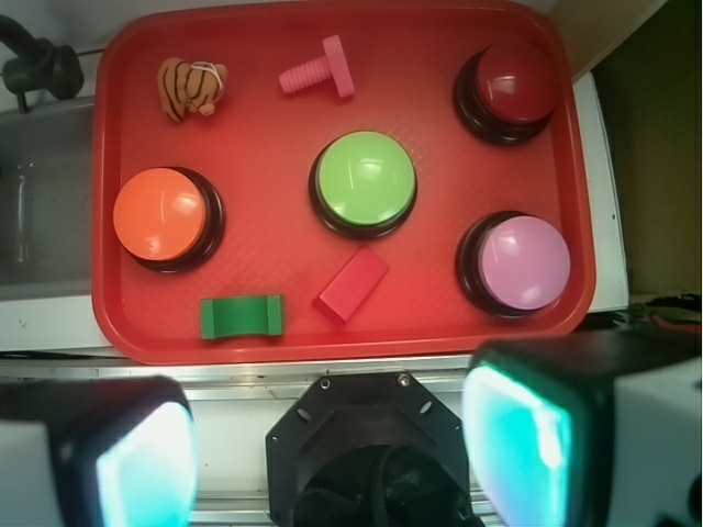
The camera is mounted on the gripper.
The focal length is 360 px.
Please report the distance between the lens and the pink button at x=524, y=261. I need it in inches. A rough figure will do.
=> 10 in.
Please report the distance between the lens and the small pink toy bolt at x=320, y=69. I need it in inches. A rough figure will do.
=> 11 in.
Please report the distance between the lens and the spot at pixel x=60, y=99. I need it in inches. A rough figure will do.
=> 12 in.
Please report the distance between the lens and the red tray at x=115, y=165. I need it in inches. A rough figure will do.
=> 12 in.
